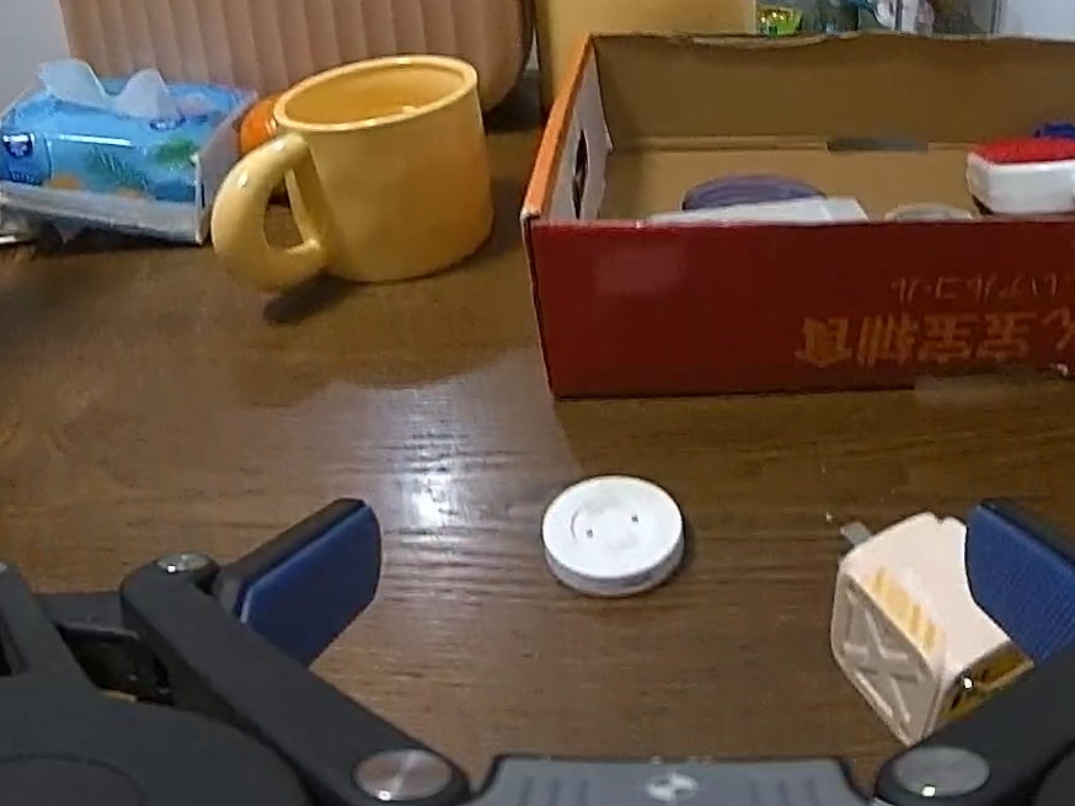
Question: Set the gripper width for the white round disc at pixel x=614, y=534: how wide is it?
Answer: 1.6 inches wide.

Question: The yellow mug or the white round disc at pixel x=614, y=534, farther from camera?
Answer: I think the yellow mug.

